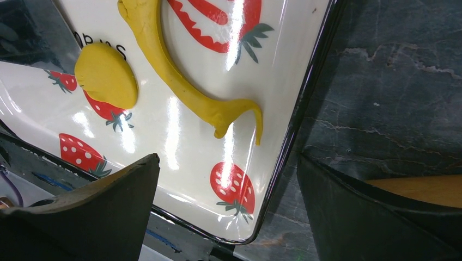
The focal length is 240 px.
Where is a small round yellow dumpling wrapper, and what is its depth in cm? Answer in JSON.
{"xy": [104, 76], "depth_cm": 17.4}
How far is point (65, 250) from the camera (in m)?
0.07
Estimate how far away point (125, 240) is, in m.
0.10
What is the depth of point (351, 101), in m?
0.12
